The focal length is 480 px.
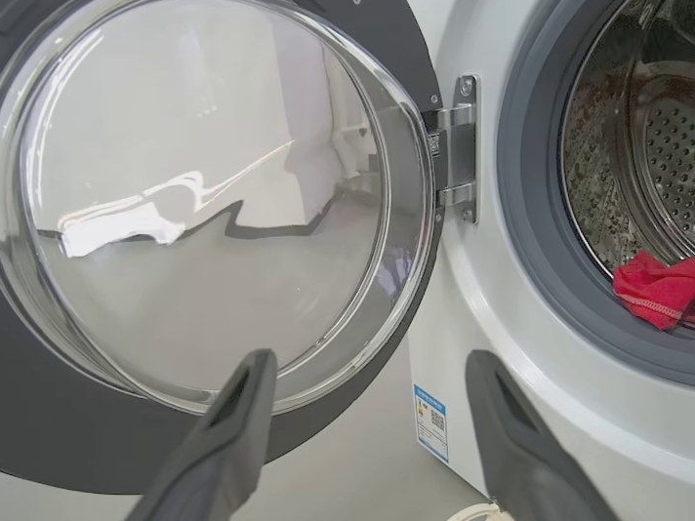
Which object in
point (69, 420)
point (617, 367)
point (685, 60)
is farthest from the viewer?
point (685, 60)

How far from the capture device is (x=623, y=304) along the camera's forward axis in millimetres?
434

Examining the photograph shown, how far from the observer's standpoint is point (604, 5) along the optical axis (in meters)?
0.366

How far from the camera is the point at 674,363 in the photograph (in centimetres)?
35.9

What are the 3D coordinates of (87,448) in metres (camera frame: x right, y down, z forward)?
(-0.185, 0.133, 0.327)

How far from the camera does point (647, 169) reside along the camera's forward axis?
638 millimetres

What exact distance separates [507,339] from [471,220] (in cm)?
13.0

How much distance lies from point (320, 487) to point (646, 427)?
1.468 feet

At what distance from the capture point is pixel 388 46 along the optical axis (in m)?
0.413

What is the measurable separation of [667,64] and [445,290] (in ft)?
1.299

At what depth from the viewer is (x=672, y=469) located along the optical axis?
0.364 m

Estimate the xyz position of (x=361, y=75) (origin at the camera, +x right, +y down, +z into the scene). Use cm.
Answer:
(1.1, -15.3, 39.9)

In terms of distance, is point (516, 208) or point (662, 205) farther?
point (662, 205)

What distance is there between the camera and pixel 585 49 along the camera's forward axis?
0.408 meters

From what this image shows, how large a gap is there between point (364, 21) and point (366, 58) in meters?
0.035

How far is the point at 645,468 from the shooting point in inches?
14.92

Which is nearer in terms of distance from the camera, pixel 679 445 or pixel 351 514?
pixel 679 445

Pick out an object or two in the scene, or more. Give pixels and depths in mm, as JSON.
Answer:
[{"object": "door hinge", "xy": [458, 150], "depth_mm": 465}]
